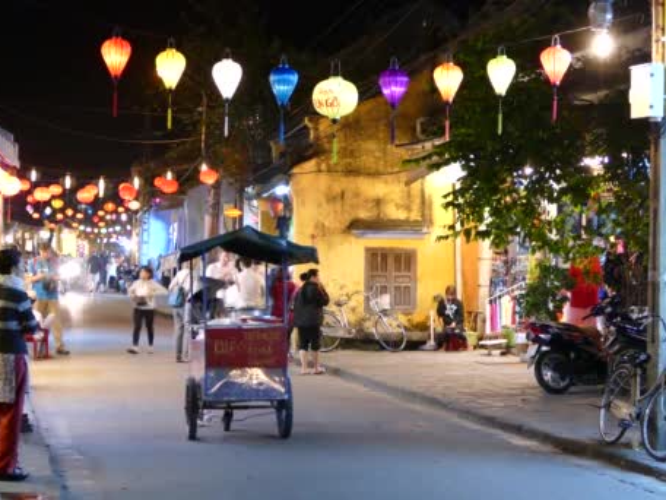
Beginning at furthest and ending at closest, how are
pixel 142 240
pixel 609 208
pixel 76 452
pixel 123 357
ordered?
pixel 142 240 → pixel 123 357 → pixel 609 208 → pixel 76 452

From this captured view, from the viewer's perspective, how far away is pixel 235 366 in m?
11.8

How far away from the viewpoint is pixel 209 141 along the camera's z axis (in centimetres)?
3672

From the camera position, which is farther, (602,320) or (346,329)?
(346,329)

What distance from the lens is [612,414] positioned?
476 inches

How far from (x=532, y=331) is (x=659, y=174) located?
6.08 m

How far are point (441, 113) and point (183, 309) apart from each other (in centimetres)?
762

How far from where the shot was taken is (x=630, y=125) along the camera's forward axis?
51.6 ft

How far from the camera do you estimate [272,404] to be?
39.4 ft

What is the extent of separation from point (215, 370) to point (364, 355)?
1195cm

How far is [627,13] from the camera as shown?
17.9 metres

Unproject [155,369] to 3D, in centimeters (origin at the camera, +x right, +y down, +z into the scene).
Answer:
(-324, 217, 2003)

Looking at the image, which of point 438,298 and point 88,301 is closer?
point 438,298

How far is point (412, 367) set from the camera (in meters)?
20.8

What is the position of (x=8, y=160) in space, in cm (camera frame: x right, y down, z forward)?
(-449, -124, 1514)

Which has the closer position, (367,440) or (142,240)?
(367,440)

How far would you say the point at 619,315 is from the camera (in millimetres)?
14886

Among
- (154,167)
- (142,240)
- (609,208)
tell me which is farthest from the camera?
(142,240)

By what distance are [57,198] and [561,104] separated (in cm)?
3556

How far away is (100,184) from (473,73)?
26.4 meters

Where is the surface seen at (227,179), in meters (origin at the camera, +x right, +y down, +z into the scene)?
(-3.64, -2.43, 37.73)

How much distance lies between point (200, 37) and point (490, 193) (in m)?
21.0

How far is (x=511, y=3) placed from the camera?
2802 centimetres
